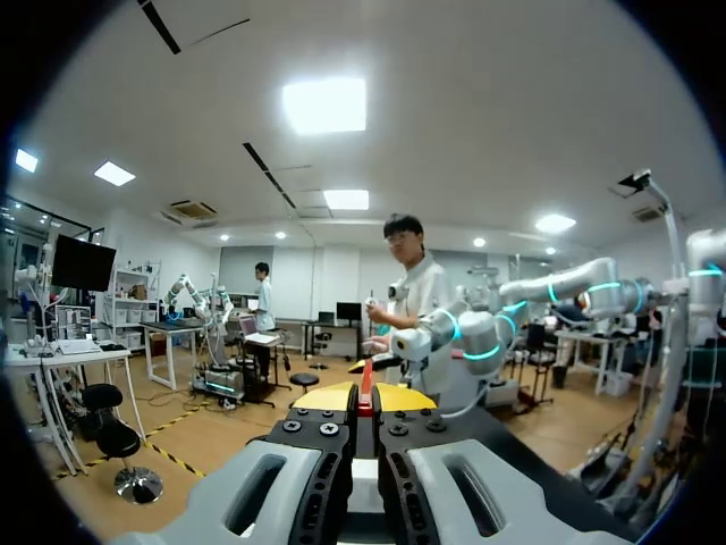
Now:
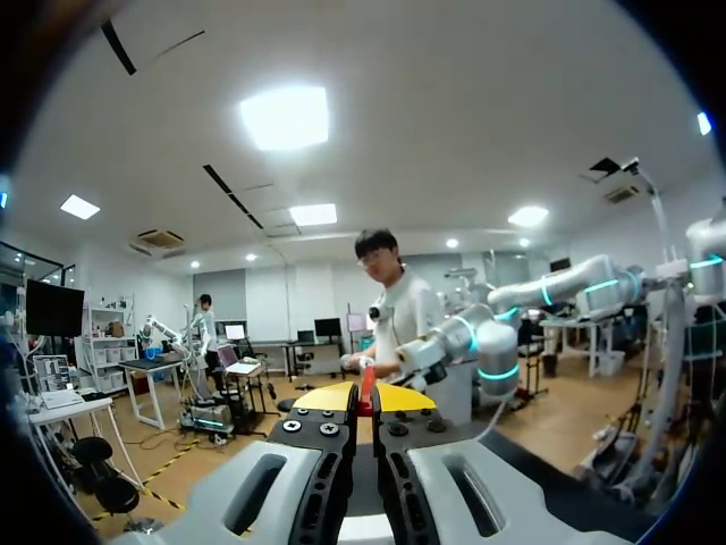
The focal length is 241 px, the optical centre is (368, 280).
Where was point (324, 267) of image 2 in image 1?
[353, 252]
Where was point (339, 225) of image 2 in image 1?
[371, 212]
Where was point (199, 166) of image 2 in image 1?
[237, 143]
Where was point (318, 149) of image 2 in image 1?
[354, 137]
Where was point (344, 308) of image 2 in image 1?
[366, 294]
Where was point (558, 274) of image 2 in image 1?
[565, 272]
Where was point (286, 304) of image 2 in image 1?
[311, 285]
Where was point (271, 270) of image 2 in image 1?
[300, 250]
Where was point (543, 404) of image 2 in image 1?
[547, 413]
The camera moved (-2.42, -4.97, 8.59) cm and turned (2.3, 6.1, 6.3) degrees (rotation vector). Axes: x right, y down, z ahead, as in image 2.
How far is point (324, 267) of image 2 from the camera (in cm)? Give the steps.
Match in image 1: (353, 252)
Lens distortion: small
Without the rotation = (353, 252) rotated by (-2.3, -6.1, -6.3) degrees = (325, 265)
Disparity in y = 265 - 267 = -2 px, too small to triangulate
Depth by eye ≈ 533.5 cm
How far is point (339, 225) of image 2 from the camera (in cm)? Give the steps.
Match in image 1: (371, 212)
Lens distortion: small
Without the rotation = (371, 212) rotated by (-2.3, -6.1, -6.3) degrees = (338, 223)
Disparity in y = 223 - 225 = -2 px, too small to triangulate
Depth by eye ≈ 378.9 cm
